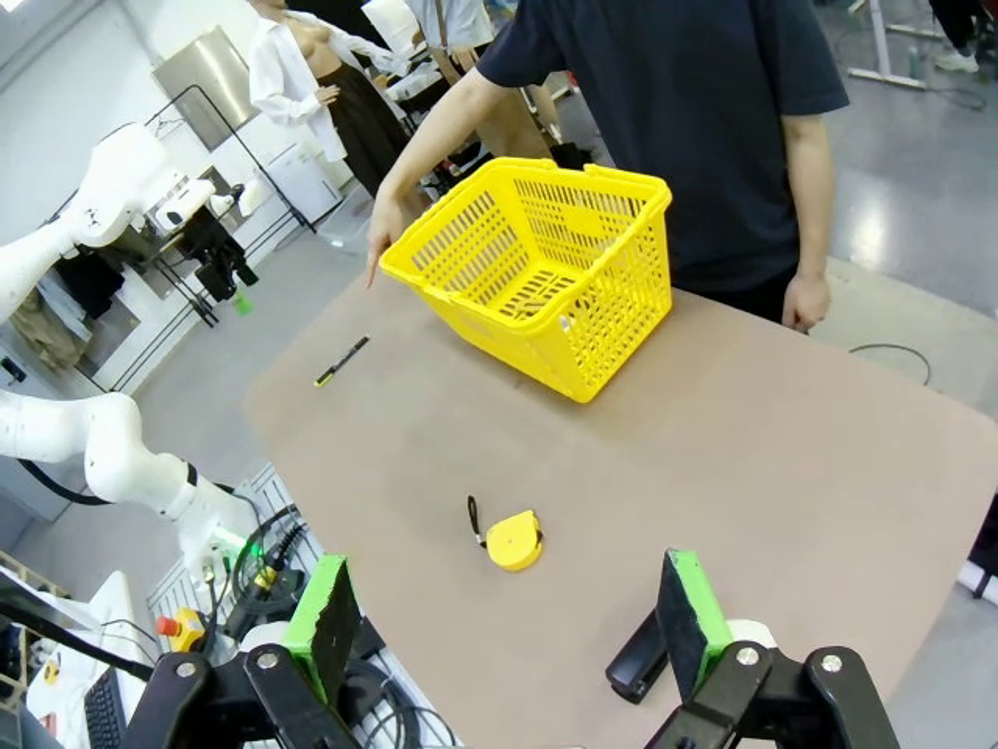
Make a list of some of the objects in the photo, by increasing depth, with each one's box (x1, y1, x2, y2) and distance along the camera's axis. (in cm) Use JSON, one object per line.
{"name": "yellow tape measure", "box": [468, 496, 543, 573], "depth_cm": 59.7}
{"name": "black keyboard", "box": [84, 668, 126, 749], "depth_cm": 79.6}
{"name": "yellow plastic basket", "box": [380, 159, 672, 403], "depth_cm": 88.0}
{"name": "yellow tape measure", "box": [44, 654, 61, 687], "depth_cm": 93.9}
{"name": "mannequin", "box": [250, 0, 409, 197], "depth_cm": 195.1}
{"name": "white shirt", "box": [248, 11, 409, 161], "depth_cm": 201.2}

